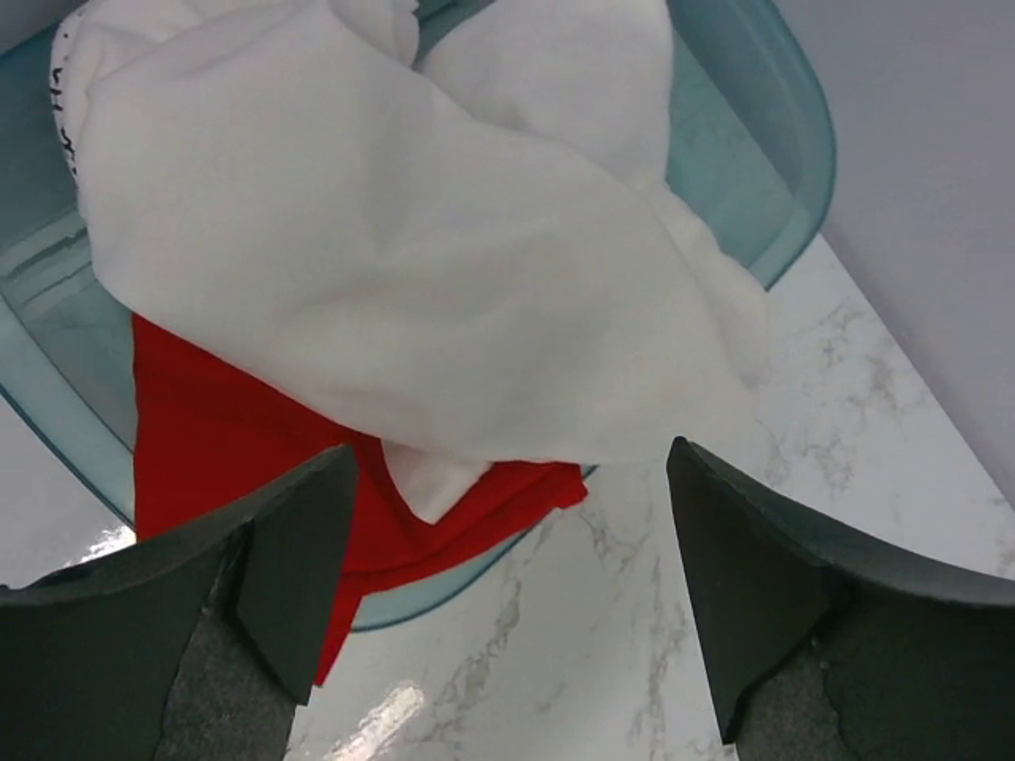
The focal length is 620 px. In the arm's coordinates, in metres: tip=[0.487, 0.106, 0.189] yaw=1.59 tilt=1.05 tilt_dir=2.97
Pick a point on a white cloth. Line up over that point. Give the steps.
White cloth: at (428, 270)
Where the gripper would land: (437, 466)
Offset right in the picture ~ -0.013 m
Offset up in the picture ~ 0.060 m
Picture right, in the arm's axes = (cos(yaw), sin(yaw)) = (cos(1.59), sin(1.59)) = (-0.019, 1.000)
Picture up, in the arm's axes = (-sin(yaw), cos(yaw)) = (-1.000, -0.019)
Move = offset right * picture right + offset up * picture up = -0.013 * (-0.019, 1.000) + 0.060 * (-1.000, -0.019) = (-0.060, -0.014) m
Target = tip + move = (0.487, 0.106) + (-0.060, -0.014) = (0.427, 0.092) m
Distance to move = sqrt((-0.060)**2 + (-0.014)**2) = 0.062 m
Already lined up (within 0.02 m)? 0.062 >= 0.02, so no
